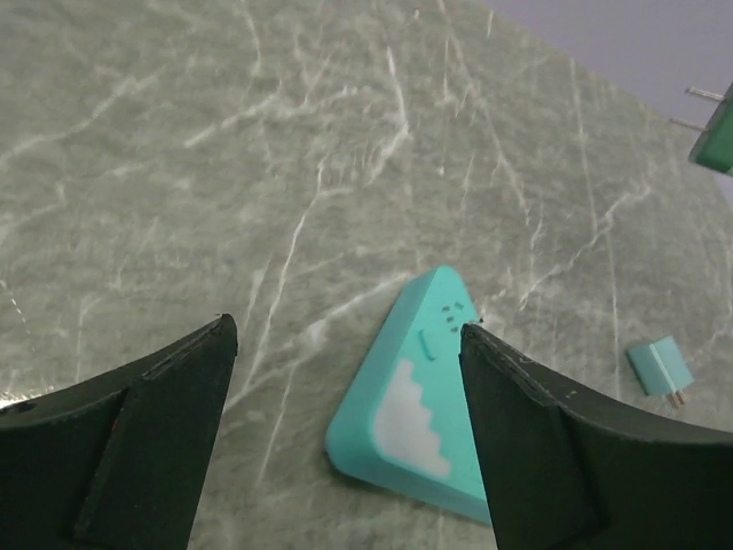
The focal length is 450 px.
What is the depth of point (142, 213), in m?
0.227
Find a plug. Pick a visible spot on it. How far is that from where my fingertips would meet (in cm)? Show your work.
Where the fingertips would meet: pixel (347, 331), depth ≈ 14.9 cm
Plug: pixel (657, 361), depth ≈ 37.0 cm
Ahead = object depth - fingertip depth = 37.0 - 14.9 = 22.1 cm
Right of the fingertips ≈ 25.0 cm
Down from the fingertips ≈ 5.2 cm
Straight-line distance = √(ahead² + right² + down²) = √(22.1² + 25.0² + 5.2²) = 33.8 cm
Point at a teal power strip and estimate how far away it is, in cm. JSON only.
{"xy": [401, 435], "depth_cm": 19.6}
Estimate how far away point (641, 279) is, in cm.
46.2
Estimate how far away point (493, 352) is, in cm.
11.5
